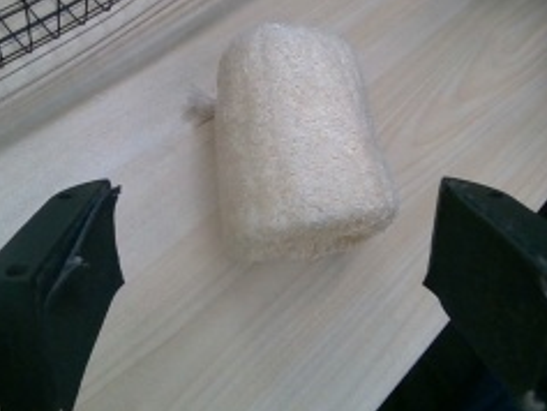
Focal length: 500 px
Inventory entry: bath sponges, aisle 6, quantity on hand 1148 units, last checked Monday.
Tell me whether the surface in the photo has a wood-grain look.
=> Yes, the surface has a pale wood-grain look.
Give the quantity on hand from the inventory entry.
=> 1148 units
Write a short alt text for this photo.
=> Loofah between two dark gripper fingers
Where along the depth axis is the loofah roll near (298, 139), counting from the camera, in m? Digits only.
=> 0.170
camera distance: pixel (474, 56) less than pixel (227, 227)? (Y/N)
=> N
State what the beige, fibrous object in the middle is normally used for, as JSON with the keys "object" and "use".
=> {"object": "loofah", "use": "scrubbing and exfoliating skin while bathing"}
